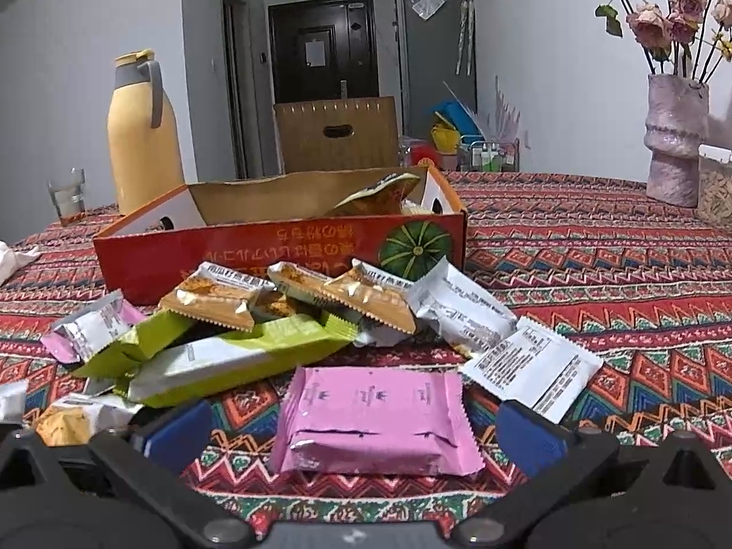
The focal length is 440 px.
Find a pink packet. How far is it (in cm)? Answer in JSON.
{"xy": [345, 420], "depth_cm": 19.6}
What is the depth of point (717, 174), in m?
0.478
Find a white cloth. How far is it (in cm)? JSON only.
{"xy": [0, 261], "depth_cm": 46.0}
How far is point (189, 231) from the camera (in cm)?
33.5
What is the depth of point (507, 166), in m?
2.075
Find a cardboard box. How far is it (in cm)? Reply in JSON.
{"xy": [254, 238], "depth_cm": 33.5}
